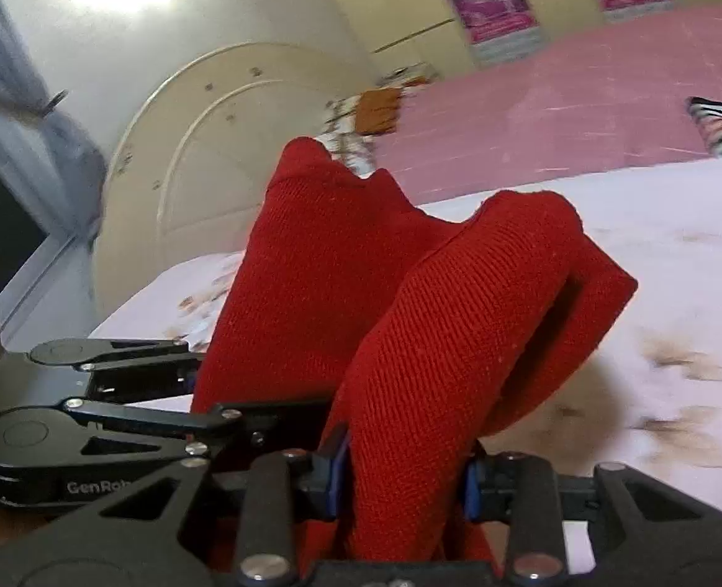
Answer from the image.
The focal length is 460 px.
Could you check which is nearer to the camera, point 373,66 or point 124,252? Point 124,252
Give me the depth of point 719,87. About 0.8 meters
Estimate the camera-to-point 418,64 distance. About 2.4 meters
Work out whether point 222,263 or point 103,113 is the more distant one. Point 103,113
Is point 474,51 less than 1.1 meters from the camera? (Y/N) N
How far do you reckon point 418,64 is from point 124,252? About 1.9 meters
